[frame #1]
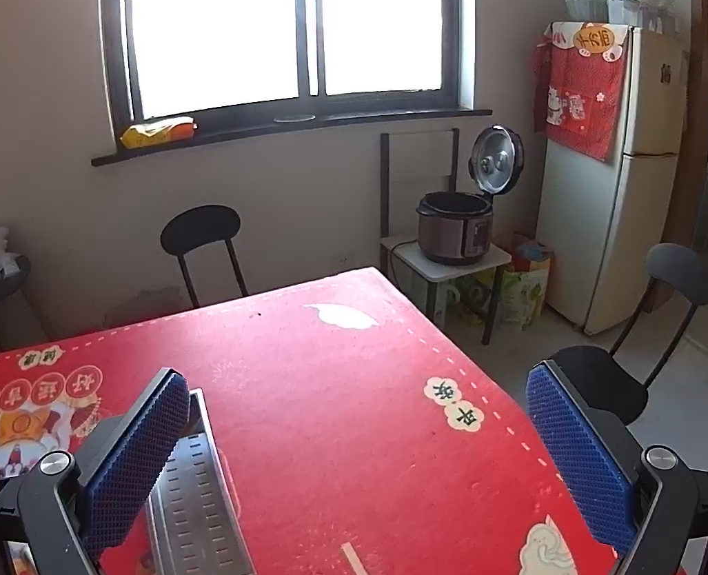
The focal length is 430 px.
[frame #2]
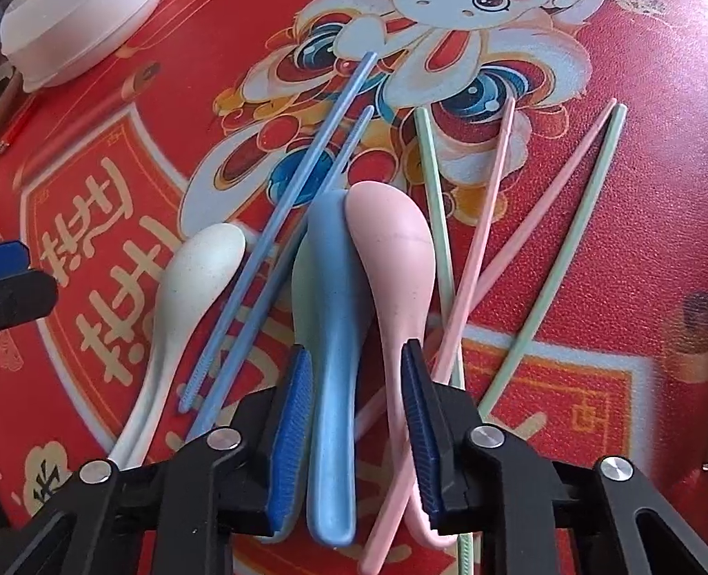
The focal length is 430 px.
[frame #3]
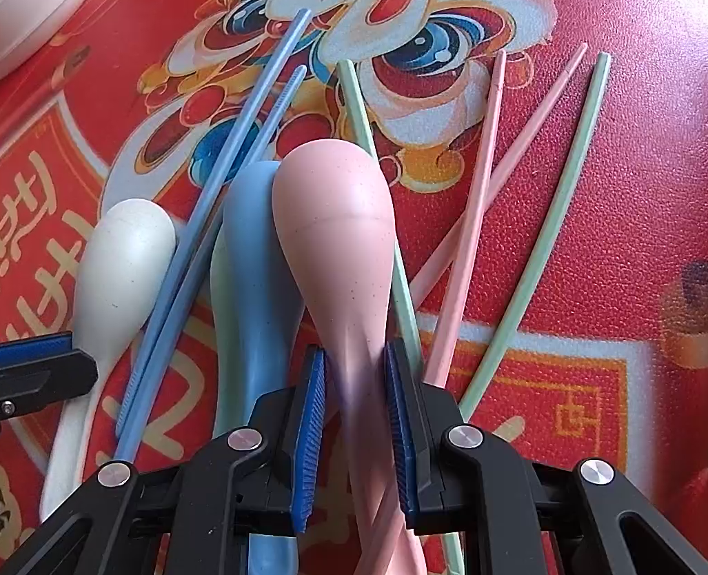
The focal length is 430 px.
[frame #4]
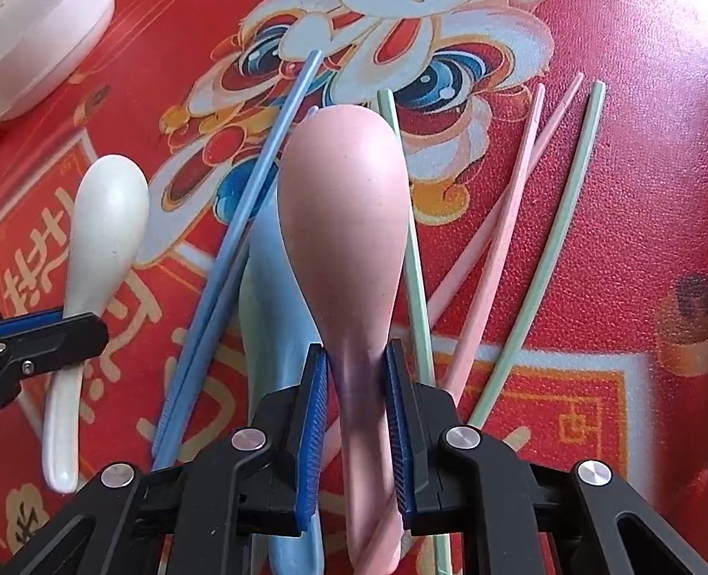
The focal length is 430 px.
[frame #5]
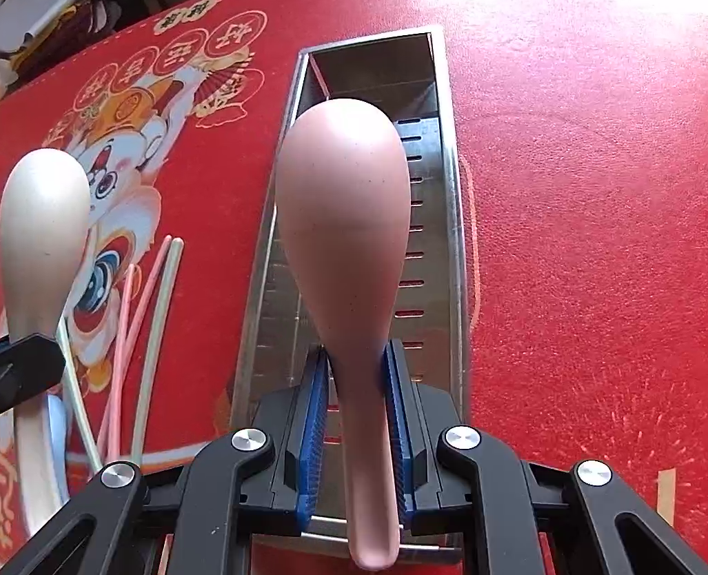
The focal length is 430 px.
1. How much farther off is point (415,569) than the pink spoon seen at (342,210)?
6 centimeters.
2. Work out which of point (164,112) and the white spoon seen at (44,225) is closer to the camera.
The nearer one is the white spoon seen at (44,225).
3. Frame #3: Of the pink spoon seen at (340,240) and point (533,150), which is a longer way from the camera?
Farther: point (533,150)
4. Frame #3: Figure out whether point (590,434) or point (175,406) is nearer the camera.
That would be point (590,434).
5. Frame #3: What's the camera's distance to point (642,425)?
Point (642,425) sits about 11 centimeters away.
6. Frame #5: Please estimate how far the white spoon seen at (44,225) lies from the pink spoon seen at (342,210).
I'd say 10 centimeters.
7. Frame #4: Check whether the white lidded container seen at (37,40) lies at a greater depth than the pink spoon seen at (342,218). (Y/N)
Y.
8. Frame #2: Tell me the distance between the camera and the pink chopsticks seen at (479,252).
Looks like 17 centimeters.
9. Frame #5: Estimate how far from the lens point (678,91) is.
The camera is 21 centimeters from point (678,91).
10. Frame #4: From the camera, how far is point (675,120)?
16 centimeters.
